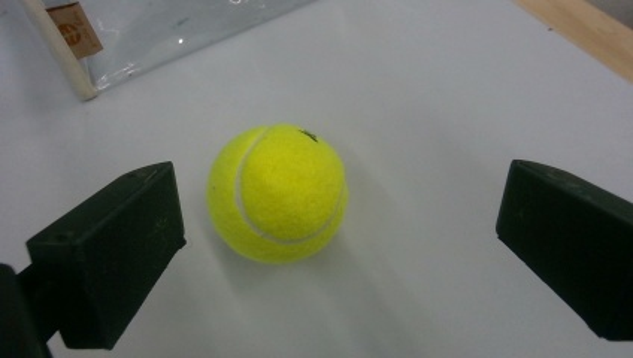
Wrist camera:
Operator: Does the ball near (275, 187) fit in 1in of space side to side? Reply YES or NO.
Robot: NO.
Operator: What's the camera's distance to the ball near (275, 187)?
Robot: 12.7cm.
